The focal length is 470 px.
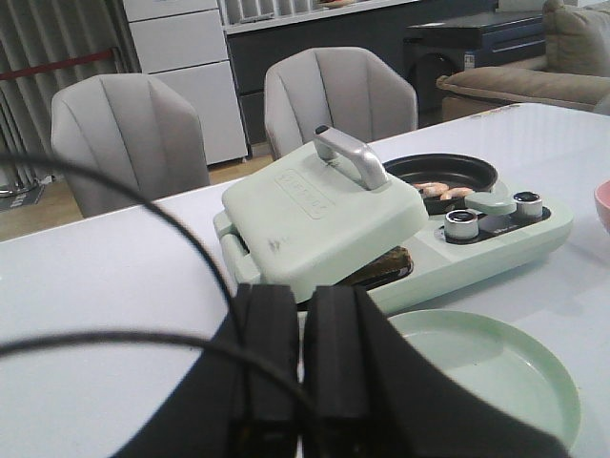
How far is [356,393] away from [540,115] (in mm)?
1098

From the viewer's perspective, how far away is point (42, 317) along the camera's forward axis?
581mm

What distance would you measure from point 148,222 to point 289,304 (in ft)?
2.442

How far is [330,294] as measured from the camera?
11.0 cm

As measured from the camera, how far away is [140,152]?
1679mm

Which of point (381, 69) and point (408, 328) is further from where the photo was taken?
point (381, 69)

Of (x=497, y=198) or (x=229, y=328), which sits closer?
(x=229, y=328)

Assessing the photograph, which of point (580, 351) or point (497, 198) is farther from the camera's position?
point (497, 198)

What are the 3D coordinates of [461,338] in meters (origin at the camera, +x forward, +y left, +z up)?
(0.435, -0.144, -0.121)

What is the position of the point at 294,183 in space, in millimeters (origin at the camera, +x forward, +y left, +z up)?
(533, 13, 27)

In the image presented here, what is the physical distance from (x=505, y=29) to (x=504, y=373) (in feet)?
6.371

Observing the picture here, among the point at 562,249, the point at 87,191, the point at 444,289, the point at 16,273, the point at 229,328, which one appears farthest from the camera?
the point at 87,191

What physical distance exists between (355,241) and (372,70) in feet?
3.714

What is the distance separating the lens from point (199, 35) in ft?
9.979

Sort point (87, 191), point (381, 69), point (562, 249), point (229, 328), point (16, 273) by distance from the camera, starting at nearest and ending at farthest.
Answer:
point (229, 328) < point (562, 249) < point (16, 273) < point (381, 69) < point (87, 191)

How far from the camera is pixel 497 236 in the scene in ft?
1.588

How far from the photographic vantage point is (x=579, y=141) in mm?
854

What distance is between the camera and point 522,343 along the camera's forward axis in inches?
15.83

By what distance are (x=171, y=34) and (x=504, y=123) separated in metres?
2.532

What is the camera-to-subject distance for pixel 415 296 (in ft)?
1.482

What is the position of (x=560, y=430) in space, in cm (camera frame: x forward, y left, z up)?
(32.8, -17.8, -15.5)

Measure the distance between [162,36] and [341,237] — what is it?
2956mm

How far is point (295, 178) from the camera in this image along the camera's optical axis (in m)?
0.541
